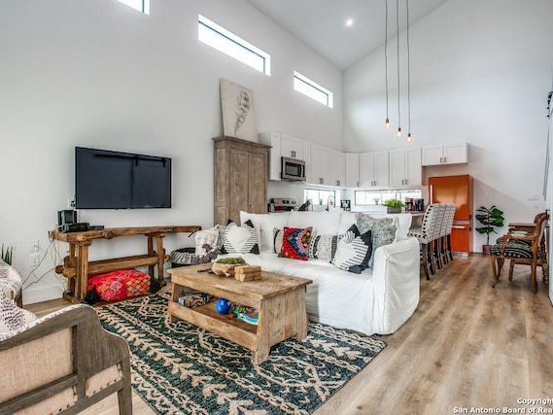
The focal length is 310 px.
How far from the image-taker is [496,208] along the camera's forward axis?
21.5 ft

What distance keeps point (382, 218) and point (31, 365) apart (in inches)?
109

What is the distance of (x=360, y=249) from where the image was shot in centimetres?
273

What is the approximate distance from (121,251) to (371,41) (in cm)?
712

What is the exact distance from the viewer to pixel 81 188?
3371mm

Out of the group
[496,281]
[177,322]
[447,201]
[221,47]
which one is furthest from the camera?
[447,201]

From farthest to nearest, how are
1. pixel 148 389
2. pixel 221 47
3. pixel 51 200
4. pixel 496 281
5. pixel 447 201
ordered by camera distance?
1. pixel 447 201
2. pixel 221 47
3. pixel 496 281
4. pixel 51 200
5. pixel 148 389

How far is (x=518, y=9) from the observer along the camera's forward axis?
20.6 feet

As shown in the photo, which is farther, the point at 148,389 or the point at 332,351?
the point at 332,351

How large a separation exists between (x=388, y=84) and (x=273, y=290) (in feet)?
23.8

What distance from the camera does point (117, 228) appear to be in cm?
348

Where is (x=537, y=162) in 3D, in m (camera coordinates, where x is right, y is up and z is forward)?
(5.03, 0.86, 6.14)

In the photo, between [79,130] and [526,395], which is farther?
[79,130]

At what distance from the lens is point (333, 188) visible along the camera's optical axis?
803 cm

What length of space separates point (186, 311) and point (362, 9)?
21.3 feet

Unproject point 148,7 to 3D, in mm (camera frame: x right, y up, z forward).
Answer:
(-1729, 2692, 4125)

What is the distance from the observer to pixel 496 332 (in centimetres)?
258

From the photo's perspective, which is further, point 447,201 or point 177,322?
point 447,201

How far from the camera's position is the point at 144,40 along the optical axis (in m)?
4.08

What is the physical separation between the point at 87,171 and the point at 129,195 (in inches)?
21.9

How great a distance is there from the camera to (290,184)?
21.6 feet

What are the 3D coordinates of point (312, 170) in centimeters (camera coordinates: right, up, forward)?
(77, 80, 675)

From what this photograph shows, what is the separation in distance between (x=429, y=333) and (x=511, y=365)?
1.87ft
